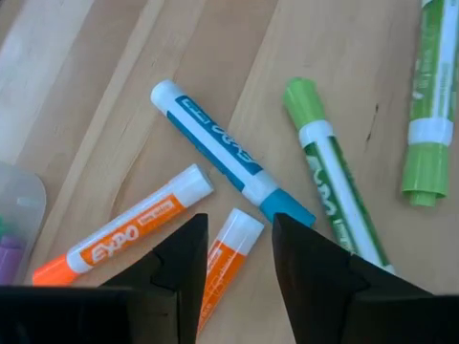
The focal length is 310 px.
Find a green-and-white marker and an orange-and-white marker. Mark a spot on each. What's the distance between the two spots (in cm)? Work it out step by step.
Green-and-white marker: pixel (346, 211), depth ~ 14.2 cm
Orange-and-white marker: pixel (188, 186), depth ~ 16.5 cm
Difference across the image ~ 7.5 cm
Depth difference = 16.5 - 14.2 = 2.3 cm
Distance = sqrt(difference across the image**2 + depth difference**2) = sqrt(7.5**2 + 2.3**2) = 7.8 cm
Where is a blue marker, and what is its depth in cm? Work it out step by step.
Location: (207, 137)
Opposite edges: (220, 169), (241, 147)
Size in pixels = sqrt((241 - 220)**2 + (169 - 147)**2) = 30 px
Real size ~ 1.6 cm
Distance from the camera = focal length * real size / size in pixels = 310 * 1.6 / 30 = 16.5 cm
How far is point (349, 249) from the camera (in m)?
0.14
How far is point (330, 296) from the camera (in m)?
0.06
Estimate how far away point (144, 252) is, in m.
0.18
